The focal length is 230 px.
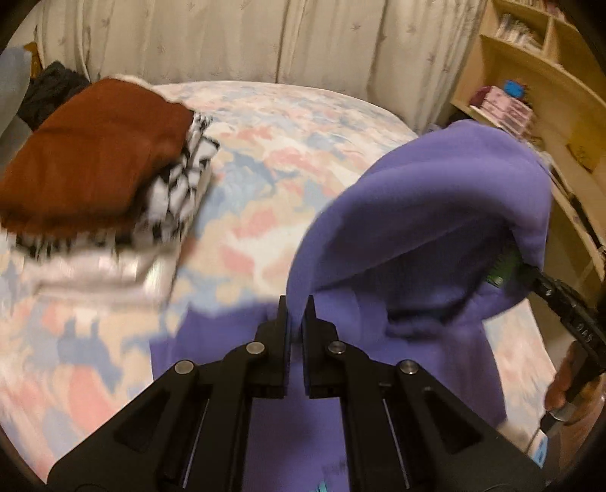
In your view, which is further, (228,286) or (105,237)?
(228,286)

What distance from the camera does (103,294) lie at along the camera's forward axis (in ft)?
0.707

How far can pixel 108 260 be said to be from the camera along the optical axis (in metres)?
0.196

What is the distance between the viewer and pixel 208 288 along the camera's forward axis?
29.5cm

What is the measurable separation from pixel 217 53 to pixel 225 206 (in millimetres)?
1038

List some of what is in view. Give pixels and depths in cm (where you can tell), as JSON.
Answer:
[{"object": "wooden shelf", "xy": [530, 75]}, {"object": "bed", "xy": [287, 133], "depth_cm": 60.1}, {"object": "purple fleece garment", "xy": [435, 212]}]

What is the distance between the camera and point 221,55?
0.872 m

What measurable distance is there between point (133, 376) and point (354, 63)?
151.3cm

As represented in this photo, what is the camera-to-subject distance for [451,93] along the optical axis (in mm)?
978

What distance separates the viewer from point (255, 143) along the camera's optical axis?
0.534 m

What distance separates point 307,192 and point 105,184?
35.9 centimetres

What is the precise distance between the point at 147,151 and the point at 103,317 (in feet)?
0.743

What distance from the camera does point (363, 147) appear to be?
653 mm

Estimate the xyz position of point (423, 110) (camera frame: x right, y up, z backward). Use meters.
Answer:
(0.748, 0.770, -1.104)

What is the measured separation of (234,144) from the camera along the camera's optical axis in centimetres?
51.3

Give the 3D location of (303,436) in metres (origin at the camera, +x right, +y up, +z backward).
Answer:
(0.006, -0.203, -0.180)

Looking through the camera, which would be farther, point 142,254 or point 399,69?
point 399,69

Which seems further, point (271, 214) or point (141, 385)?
point (271, 214)
